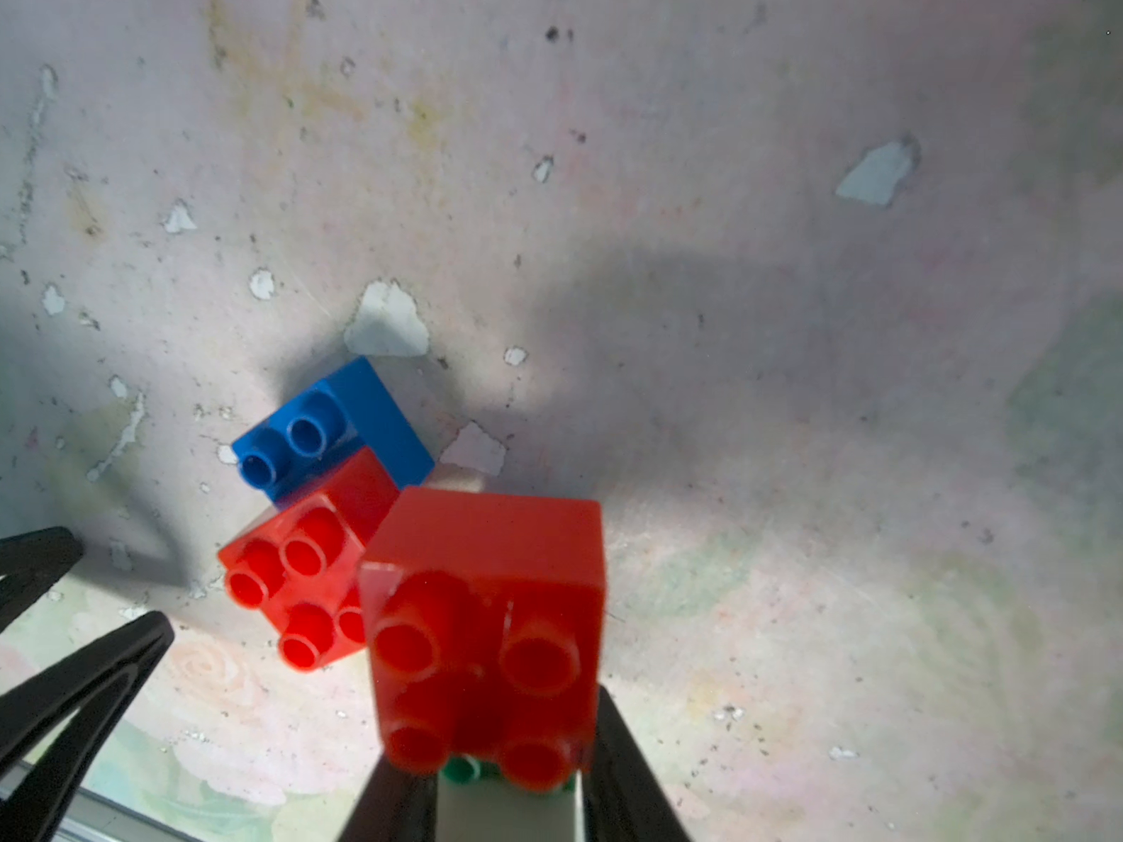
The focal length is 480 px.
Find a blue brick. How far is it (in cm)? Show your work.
Location: (342, 414)
Edges: (269, 497), (401, 411)
Span in the image = sqrt((401 - 269)^2 + (497 - 411)^2) = 158 px
Real span: about 3.5 cm
Depth = focal length * real span / span in the image = 480 * 3.5 / 158 = 10.6 cm
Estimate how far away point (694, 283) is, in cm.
9.8
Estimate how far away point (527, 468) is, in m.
0.119
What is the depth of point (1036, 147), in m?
0.080
